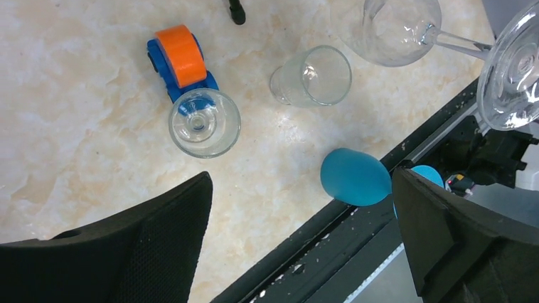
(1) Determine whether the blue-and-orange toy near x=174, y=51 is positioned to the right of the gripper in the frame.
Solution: No
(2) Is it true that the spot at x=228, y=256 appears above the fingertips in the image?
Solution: No
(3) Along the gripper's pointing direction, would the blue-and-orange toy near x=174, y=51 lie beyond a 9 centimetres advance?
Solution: Yes
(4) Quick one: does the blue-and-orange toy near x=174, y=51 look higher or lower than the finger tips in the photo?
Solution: Higher
